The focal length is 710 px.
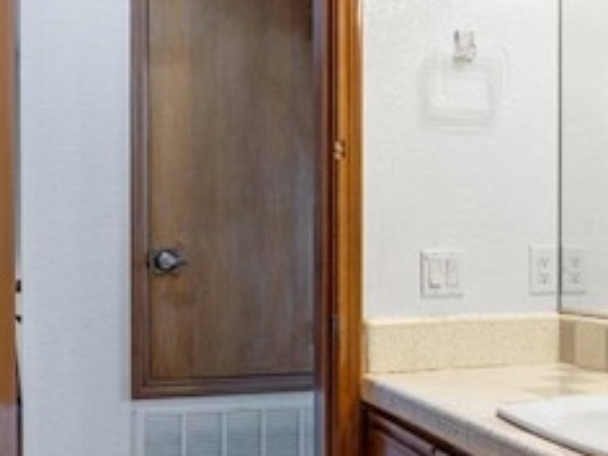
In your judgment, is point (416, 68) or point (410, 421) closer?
point (410, 421)

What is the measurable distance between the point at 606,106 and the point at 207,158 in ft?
4.97

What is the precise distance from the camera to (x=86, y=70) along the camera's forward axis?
268 cm

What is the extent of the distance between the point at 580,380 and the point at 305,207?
1.50 m

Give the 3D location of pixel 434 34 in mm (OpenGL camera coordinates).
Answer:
(334, 494, -1882)

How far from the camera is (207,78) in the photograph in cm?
285

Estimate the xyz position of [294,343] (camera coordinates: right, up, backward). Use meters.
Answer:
(-0.04, -0.48, -2.92)

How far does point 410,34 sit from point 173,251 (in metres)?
1.34

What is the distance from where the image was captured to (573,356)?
189cm

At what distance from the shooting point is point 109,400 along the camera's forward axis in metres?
2.67

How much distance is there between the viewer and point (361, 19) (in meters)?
1.81

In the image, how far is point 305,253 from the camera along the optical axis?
2.94 m

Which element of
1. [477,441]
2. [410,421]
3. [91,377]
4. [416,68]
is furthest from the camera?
[91,377]

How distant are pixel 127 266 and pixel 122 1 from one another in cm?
100

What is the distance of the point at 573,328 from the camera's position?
1904mm

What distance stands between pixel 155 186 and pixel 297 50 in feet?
2.68

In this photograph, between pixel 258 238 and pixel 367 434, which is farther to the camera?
pixel 258 238

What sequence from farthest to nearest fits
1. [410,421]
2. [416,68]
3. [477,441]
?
[416,68]
[410,421]
[477,441]

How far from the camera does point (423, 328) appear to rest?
1.81 meters

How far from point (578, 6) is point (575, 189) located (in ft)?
1.59

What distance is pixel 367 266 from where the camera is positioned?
1.81 metres

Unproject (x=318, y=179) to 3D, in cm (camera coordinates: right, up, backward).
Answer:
(3, 12, -185)

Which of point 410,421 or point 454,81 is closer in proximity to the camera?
point 410,421
